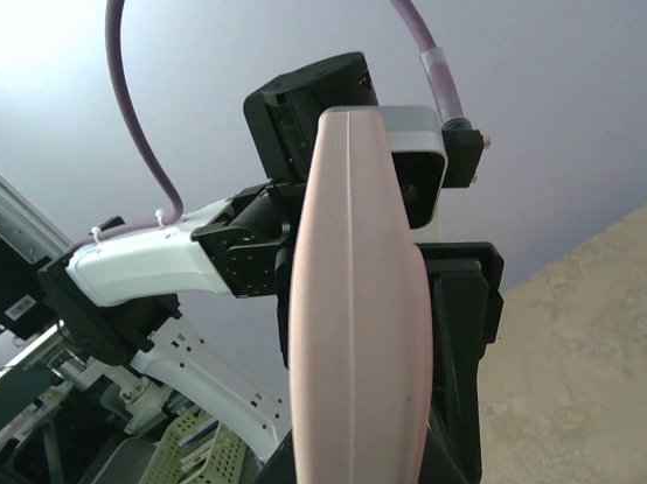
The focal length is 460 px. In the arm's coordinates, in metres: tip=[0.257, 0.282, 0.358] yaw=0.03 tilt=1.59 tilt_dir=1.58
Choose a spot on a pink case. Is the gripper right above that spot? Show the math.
Pink case: pixel (357, 327)
Where the gripper would land: below the picture
Gap right in the picture ~ 0.025 m
Gap up in the picture ~ -0.029 m (measured parallel to the ground, though from here the point appears above the landing spot)
Picture right, in the arm's axes = (cos(yaw), sin(yaw)) = (cos(0.03), sin(0.03)) = (1.000, 0.030)
Picture up, in the arm's axes = (-sin(yaw), cos(yaw)) = (-0.030, 1.000)
Move = gap right * picture right + gap up * picture up = 0.025 * (1.000, 0.030) + (-0.029) * (-0.030, 1.000) = (0.026, -0.028) m
Target = tip + move = (0.257, 0.282) + (0.026, -0.028) = (0.283, 0.254) m
Distance to move = sqrt(0.026**2 + (-0.028)**2) = 0.038 m
Lined up (within 0.02 m)? 0.038 >= 0.02, so no
